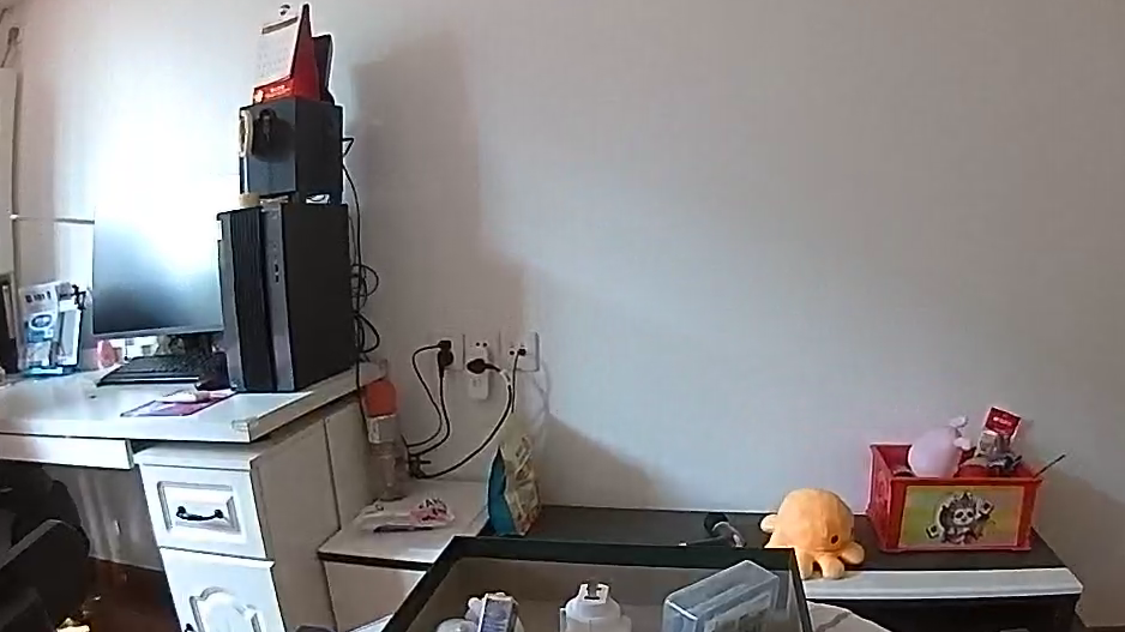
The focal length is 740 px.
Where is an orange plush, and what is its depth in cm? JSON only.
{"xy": [817, 530], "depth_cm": 131.3}
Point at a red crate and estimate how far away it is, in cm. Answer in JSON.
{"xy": [955, 512], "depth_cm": 136.8}
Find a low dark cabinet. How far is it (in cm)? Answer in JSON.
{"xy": [913, 566], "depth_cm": 133.3}
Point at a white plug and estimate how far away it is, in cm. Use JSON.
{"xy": [591, 620], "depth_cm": 48.9}
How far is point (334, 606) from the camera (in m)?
1.350
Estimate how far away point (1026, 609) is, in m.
1.238
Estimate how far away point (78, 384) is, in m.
1.491
